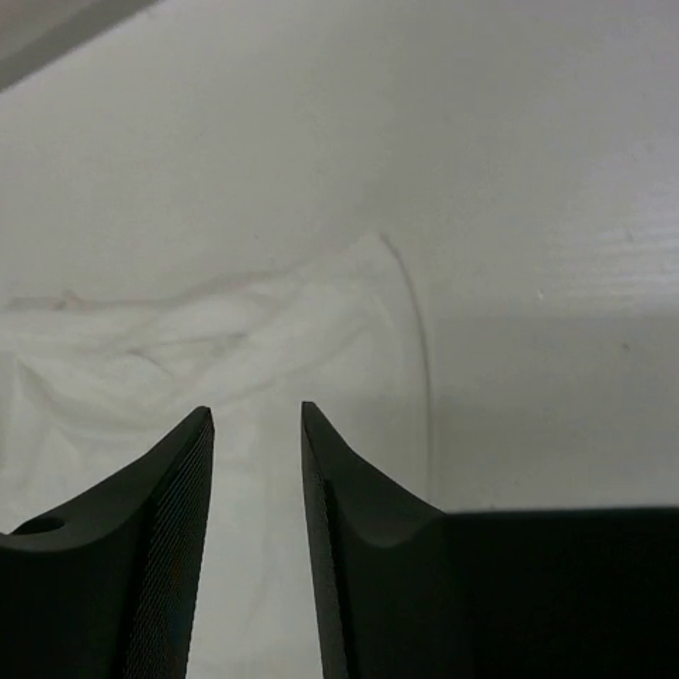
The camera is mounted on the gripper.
Operator: What's the remaining forward stroke to the white garment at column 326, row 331 (mm)? A rough figure will do.
Robot: 88 millimeters
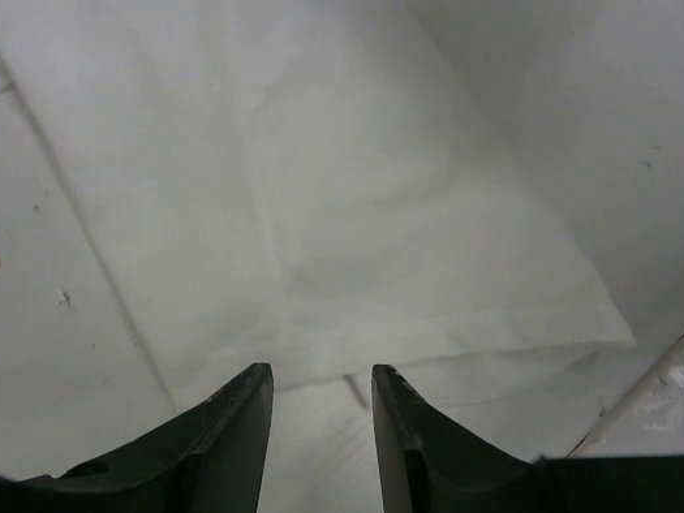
Operator: What's the remaining forward stroke to the white garment at column 300, row 201 (mm)? A rough figure will do.
Robot: 87 millimeters
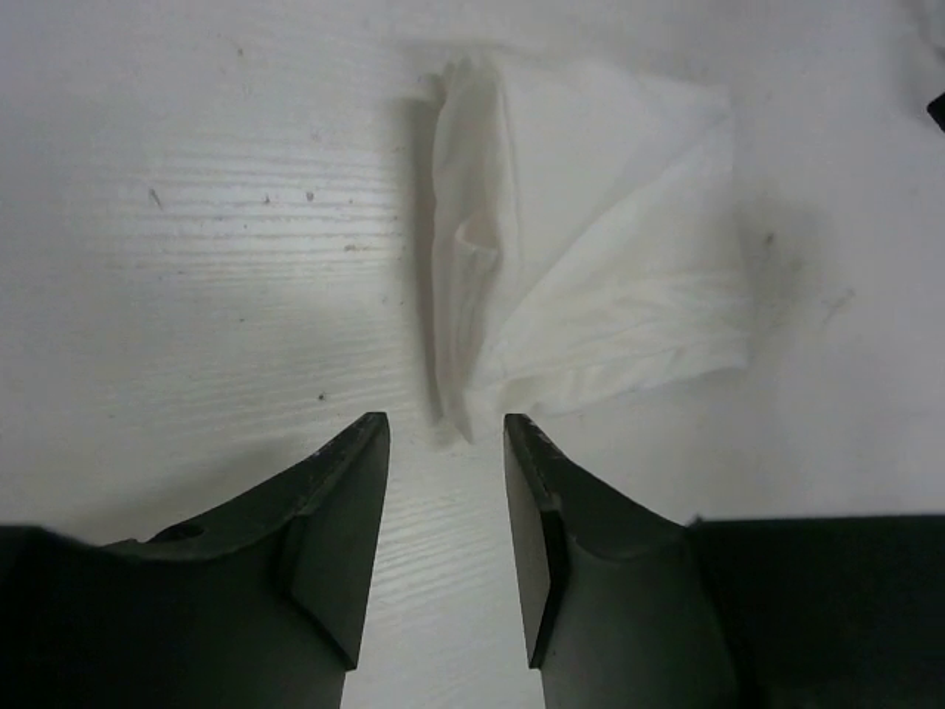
Operator: What's the remaining forward stroke to the white garment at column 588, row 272 (mm)? A rough figure will do.
Robot: 81 millimeters
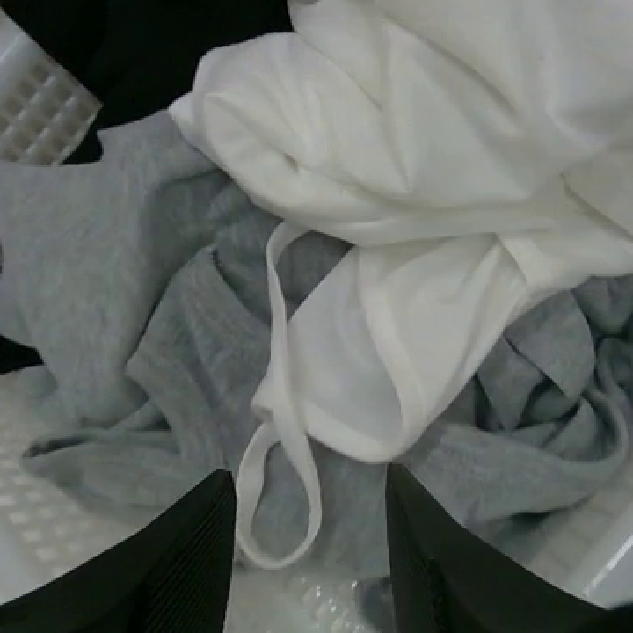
Operator: What's the remaining forward stroke to the white garment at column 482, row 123 (mm)? A rough figure will do.
Robot: 76 millimeters
